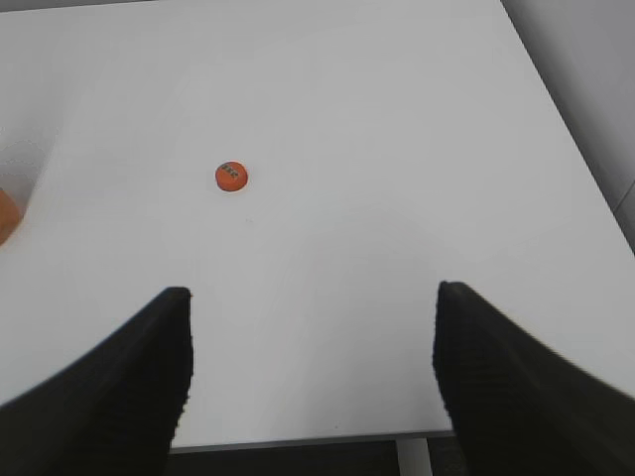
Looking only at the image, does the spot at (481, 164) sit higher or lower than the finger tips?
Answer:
higher
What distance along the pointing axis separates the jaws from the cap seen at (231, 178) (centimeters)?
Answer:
33.9
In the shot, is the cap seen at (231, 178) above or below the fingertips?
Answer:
above
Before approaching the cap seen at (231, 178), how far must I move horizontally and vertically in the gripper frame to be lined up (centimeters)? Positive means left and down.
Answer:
(7.3, 8.2)
